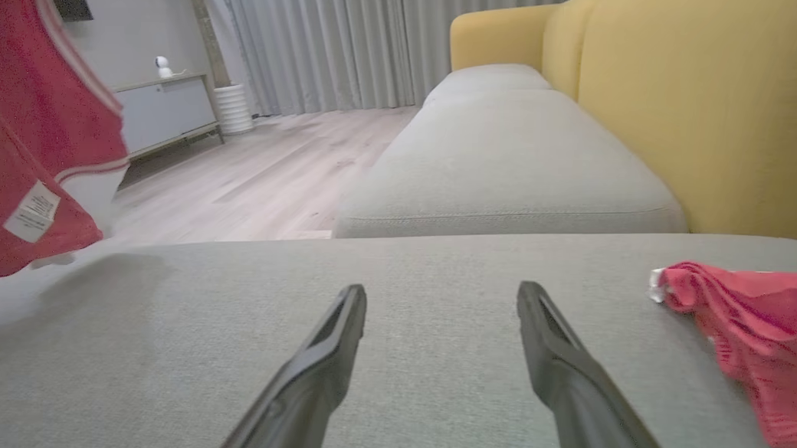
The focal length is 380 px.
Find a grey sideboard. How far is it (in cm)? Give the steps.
Position in the image: (163, 116)
Endpoints: (159, 82), (174, 140)
Apparent span = √((174 − 159)² + (140 − 82)²) = 60 px
Real span ≈ 35.1 cm
Depth = focal length × real span / apparent span = 380 × 35.1 / 60 = 222.3 cm
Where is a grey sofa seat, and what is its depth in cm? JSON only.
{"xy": [481, 417], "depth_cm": 21.0}
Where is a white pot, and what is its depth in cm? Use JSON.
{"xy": [233, 109], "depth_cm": 306.7}
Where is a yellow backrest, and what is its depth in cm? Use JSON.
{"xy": [750, 96], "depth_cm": 45.5}
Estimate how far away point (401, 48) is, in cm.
334.1
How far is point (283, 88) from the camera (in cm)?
367.1
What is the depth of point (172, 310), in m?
0.325
